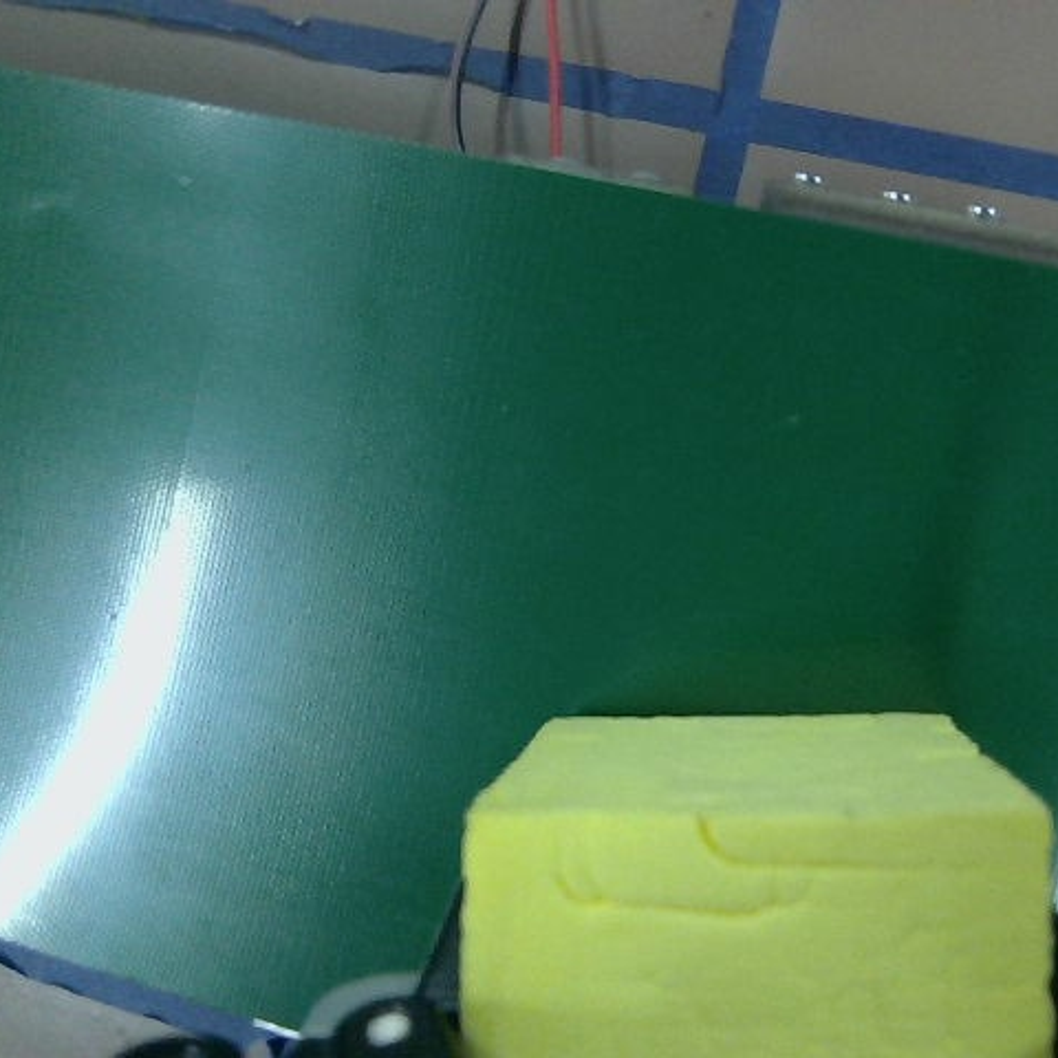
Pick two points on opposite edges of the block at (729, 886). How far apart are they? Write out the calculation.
Physical span ≈ 6.6 cm
Opposite edges: (463, 886), (1052, 886)
Span in pixels = 1052 - 463 = 589 px
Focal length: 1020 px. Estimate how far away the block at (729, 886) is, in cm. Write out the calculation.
Distance = focal length × physical span / span in pixels = 1020 × 6.6 / 589 = 11.4 cm
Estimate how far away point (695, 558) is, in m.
0.164
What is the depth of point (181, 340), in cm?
17.3
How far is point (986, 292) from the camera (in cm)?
15.7
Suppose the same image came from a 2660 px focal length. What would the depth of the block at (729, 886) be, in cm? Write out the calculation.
Distance = focal length × physical span / span in pixels = 2660 × 6.6 / 589 = 29.8 cm
